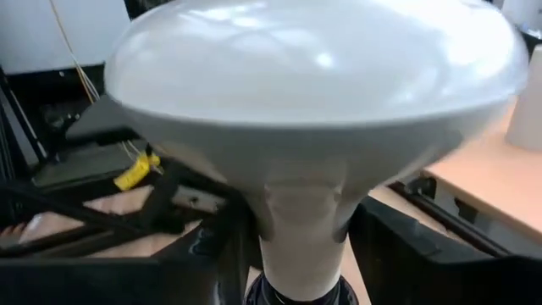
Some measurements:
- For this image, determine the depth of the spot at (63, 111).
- ~97.0 inches
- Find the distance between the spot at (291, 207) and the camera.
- ~3.1 inches
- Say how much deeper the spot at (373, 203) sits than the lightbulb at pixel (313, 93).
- ~1.4 inches
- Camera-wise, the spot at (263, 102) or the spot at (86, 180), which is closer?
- The spot at (263, 102)
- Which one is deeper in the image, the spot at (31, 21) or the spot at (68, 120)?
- The spot at (68, 120)
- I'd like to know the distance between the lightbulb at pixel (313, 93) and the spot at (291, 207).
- ~1.4 inches
